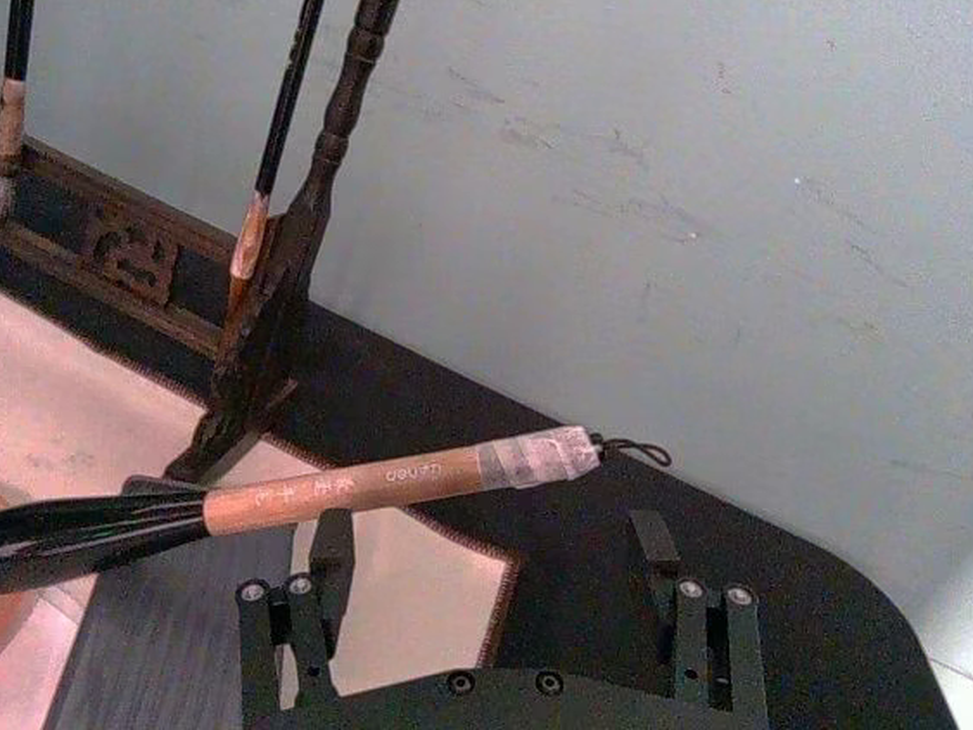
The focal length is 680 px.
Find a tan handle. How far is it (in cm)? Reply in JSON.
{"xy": [557, 454], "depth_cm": 18.9}
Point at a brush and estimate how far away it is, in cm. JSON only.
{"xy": [38, 544], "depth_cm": 19.1}
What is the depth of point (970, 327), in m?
0.385
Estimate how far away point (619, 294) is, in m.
0.435
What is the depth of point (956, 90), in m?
0.348
